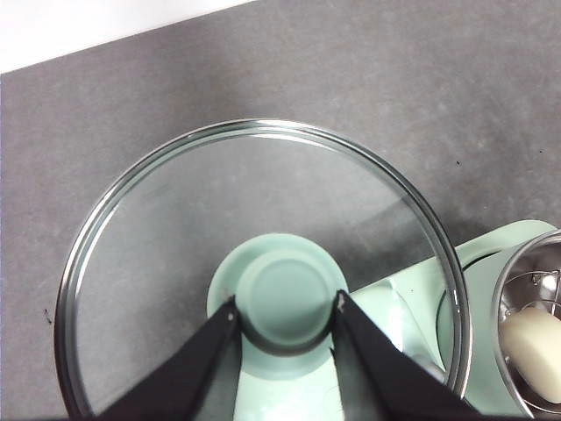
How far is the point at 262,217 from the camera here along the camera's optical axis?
42.3 centimetres

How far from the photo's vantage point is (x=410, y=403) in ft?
0.226

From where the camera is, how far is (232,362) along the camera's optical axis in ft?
0.317

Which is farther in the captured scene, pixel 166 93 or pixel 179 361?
pixel 166 93

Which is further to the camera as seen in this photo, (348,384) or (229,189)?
(229,189)

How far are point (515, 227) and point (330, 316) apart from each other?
1.135 ft

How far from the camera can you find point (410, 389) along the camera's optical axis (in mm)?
72

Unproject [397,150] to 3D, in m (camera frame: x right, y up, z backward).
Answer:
(0.127, 0.070, -0.458)

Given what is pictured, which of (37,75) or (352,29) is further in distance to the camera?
(352,29)

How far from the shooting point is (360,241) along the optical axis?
16.68 inches

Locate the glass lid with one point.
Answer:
[159,238]

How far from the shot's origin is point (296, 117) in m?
0.462

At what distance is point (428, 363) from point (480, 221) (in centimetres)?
20.2

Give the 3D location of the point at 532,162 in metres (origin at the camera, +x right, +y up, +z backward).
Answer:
(0.285, 0.056, -0.465)

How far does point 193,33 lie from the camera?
19.12 inches

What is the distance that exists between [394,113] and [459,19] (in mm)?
173

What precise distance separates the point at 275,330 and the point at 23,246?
0.389 metres

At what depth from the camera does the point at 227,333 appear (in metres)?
0.094
